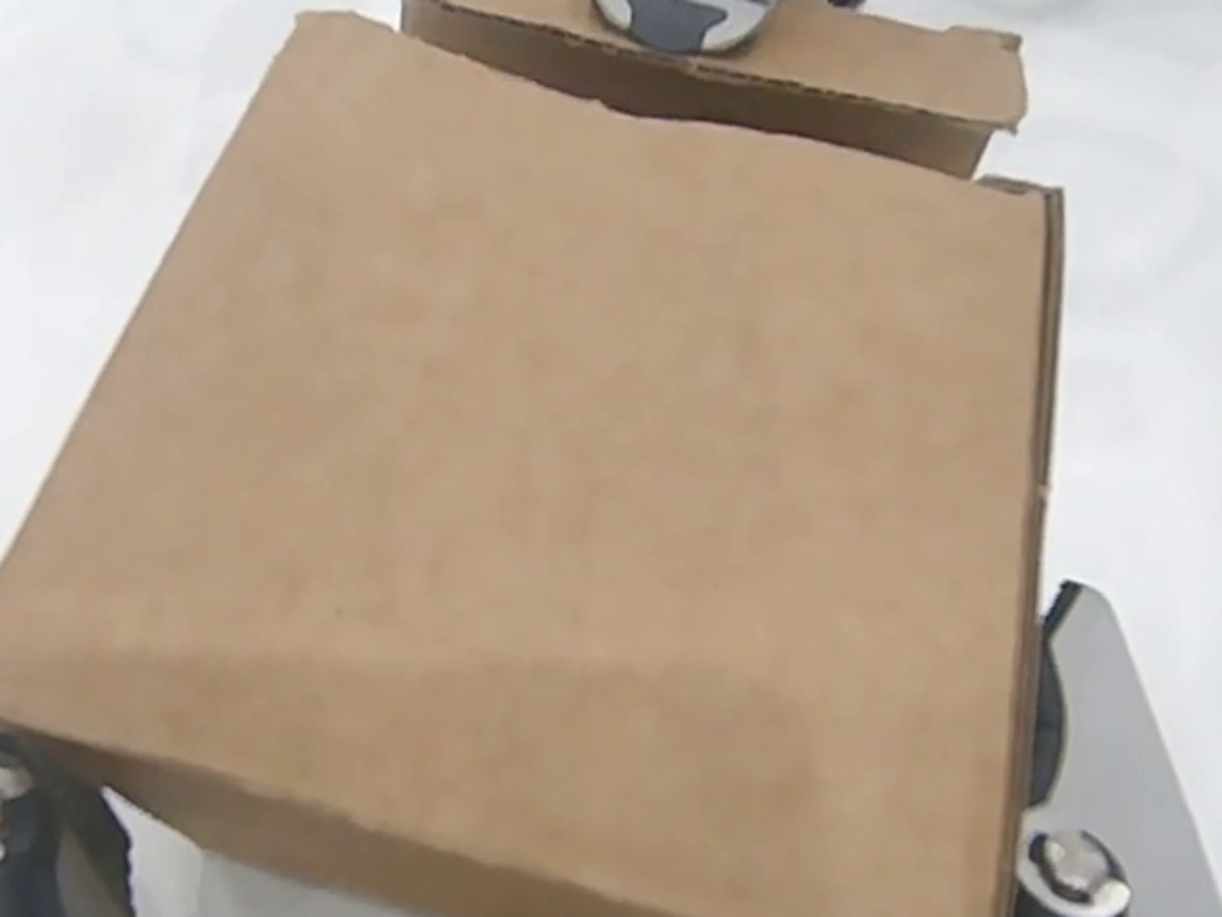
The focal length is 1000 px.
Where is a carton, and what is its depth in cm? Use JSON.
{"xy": [560, 435], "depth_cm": 8.4}
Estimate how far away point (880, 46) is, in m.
0.111
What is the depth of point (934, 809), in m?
0.072
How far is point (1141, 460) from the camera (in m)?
0.183
